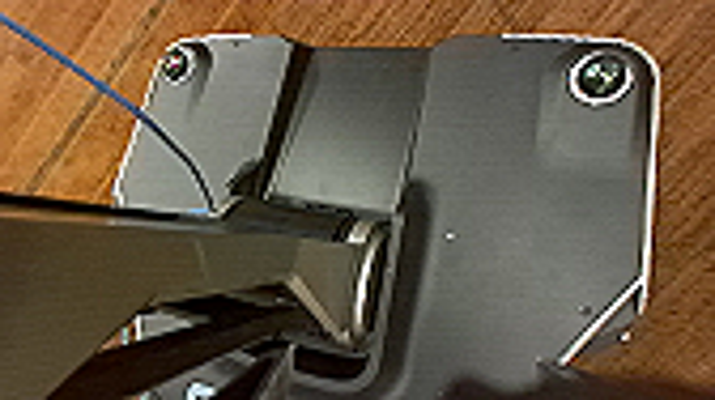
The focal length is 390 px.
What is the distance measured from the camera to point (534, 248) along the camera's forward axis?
1.269 feet

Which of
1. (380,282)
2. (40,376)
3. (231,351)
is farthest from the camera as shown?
(380,282)

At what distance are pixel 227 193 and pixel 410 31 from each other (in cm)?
48.4

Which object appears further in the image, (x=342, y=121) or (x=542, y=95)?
(x=342, y=121)

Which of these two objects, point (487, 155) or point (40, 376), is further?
point (487, 155)

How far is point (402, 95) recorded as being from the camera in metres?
0.496

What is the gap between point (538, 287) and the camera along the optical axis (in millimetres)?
378

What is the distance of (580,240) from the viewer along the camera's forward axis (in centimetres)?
37.9

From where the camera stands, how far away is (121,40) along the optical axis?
0.907 meters

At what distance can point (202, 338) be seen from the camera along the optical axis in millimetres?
202

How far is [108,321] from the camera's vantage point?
0.141 m

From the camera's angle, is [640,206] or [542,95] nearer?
[640,206]

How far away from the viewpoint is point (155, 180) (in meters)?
0.534

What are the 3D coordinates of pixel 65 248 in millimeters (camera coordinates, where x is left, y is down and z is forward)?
(97, 16, 128)

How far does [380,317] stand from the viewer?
0.369 meters

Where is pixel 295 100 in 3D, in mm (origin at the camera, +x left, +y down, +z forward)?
(84, -138, 531)

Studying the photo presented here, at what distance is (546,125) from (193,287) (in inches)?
15.02

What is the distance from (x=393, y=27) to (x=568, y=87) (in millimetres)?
431

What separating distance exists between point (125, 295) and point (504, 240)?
34.4 cm

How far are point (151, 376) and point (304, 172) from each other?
34.8 cm

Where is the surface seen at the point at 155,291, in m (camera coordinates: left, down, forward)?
(0.083, 0.038, 0.158)

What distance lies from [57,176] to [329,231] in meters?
0.923

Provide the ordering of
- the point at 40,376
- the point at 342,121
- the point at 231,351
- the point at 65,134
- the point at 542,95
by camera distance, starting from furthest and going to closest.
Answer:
the point at 65,134 > the point at 342,121 > the point at 542,95 > the point at 231,351 > the point at 40,376
